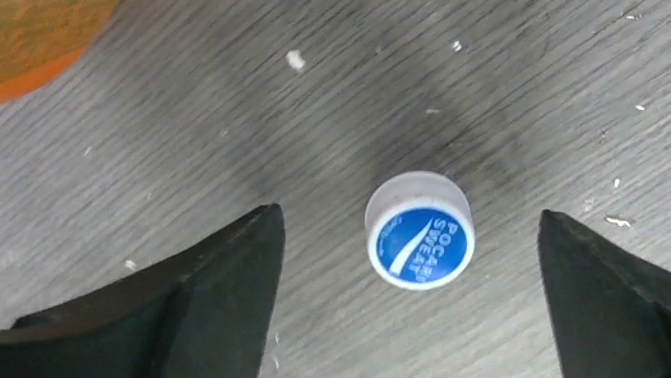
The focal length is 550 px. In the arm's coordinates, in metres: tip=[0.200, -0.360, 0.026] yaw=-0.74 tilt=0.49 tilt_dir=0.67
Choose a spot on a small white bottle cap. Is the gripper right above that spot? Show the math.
Small white bottle cap: at (420, 231)
Going straight down, the gripper lands at: (406, 221)
Offset right in the image ≈ 0.003 m
Offset up in the image ≈ -0.001 m
Image right, in the arm's axes = (cos(yaw), sin(yaw)) = (cos(-0.74), sin(-0.74)) = (0.738, -0.674)
Image up, in the arm's axes = (-sin(yaw), cos(yaw)) = (0.674, 0.738)
Move = offset right × image right + offset up × image up = 0.003 × (0.738, -0.674) + (-0.001) × (0.674, 0.738) = (0.002, -0.003) m
Goal = tip + move = (0.200, -0.360) + (0.002, -0.003) = (0.202, -0.363) m
Distance to move = √(0.002² + (-0.003)²) = 0.004 m
Lined up (within 0.02 m)? 0.004 < 0.02, so yes
